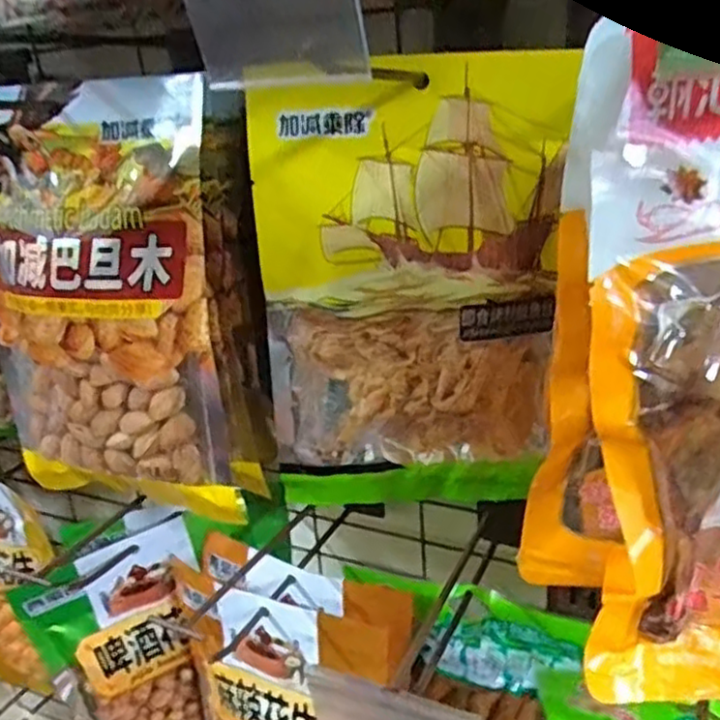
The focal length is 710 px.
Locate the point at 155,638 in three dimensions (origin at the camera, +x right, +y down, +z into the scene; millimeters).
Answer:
(-147, 200, 514)

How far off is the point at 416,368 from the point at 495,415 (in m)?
0.057

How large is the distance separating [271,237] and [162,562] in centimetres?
26.5

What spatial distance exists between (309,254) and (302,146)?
5.2 cm

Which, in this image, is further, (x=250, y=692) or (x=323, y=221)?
(x=250, y=692)

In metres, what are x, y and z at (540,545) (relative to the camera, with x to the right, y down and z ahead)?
(0.086, 0.088, 0.340)

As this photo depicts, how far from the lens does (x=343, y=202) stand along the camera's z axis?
354mm

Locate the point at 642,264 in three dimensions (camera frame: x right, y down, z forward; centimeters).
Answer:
(8.9, -3.0, 22.6)

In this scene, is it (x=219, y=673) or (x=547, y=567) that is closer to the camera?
(x=547, y=567)

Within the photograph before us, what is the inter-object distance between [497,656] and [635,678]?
0.169 m

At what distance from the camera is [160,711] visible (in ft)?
1.747

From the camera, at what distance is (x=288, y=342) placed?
0.389 metres

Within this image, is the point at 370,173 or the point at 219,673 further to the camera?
the point at 219,673

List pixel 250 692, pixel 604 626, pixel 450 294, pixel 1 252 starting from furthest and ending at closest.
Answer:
pixel 250 692, pixel 1 252, pixel 450 294, pixel 604 626

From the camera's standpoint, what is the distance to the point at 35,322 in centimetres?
40.9

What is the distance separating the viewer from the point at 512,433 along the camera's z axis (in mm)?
409

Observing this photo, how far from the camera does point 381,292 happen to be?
0.366 metres

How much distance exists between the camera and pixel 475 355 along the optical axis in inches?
14.92

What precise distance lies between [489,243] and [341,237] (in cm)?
7.4

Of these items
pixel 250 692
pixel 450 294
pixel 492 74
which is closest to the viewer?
pixel 492 74

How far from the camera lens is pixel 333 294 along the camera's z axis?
1.222 ft

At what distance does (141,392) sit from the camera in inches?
15.52

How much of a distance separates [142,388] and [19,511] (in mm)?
267
